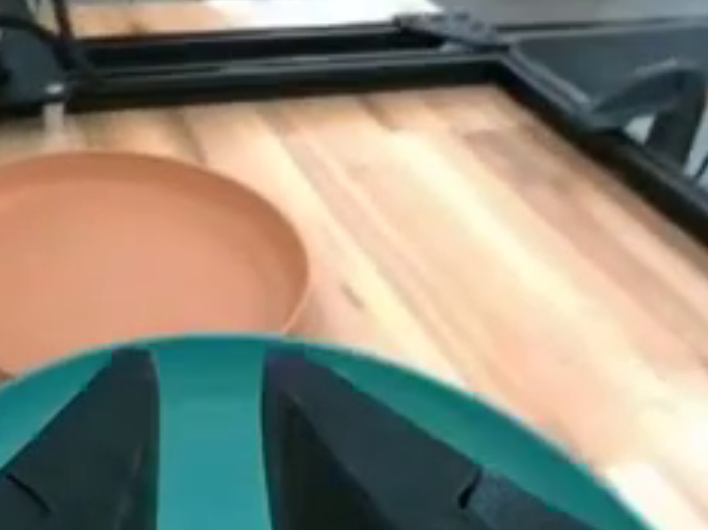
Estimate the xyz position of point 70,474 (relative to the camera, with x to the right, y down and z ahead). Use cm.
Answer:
(-2.1, 1.6, 7.1)

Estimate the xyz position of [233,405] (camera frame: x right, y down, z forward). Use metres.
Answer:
(-0.046, 0.052, 0.369)

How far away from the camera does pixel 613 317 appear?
494 mm

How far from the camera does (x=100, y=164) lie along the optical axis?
513 millimetres

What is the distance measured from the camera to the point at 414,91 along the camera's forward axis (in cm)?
67.5

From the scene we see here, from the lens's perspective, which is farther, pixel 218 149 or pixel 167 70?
pixel 167 70

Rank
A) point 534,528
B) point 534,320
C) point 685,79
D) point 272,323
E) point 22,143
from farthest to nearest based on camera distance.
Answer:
1. point 685,79
2. point 22,143
3. point 534,320
4. point 272,323
5. point 534,528

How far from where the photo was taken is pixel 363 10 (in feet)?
2.508

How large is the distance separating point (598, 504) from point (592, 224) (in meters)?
0.245

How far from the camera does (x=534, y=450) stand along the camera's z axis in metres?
0.356

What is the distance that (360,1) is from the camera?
2.570 ft

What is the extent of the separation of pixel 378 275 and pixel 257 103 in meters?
0.187

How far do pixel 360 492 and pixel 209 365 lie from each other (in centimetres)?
29.8

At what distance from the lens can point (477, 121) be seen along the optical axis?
2.128 ft

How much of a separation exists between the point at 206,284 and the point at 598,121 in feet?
0.940

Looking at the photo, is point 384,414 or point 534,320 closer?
point 384,414

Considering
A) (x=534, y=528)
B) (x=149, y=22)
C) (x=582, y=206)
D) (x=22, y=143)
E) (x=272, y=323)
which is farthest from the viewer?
(x=149, y=22)

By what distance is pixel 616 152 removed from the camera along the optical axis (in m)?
0.616

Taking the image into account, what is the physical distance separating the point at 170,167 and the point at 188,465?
21.6 cm

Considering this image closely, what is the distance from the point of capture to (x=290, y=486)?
0.094 metres

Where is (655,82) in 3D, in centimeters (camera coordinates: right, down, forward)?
(17.5, -11.1, 63.7)

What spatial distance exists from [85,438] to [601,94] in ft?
1.950

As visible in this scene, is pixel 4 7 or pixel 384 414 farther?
pixel 4 7
